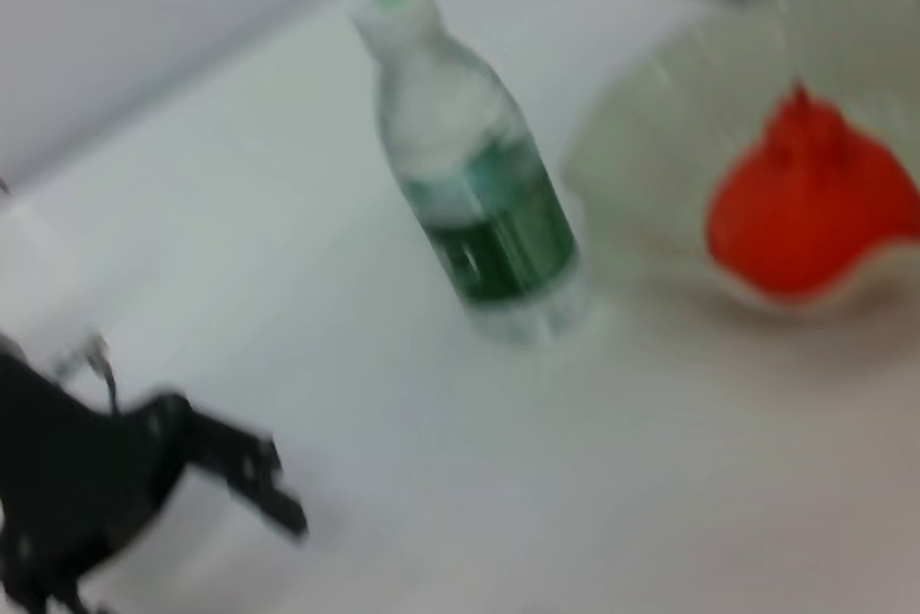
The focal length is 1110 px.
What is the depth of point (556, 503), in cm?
42.8
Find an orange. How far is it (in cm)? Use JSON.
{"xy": [814, 202], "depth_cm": 42.0}
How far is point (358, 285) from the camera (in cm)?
58.9
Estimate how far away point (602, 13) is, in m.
0.716
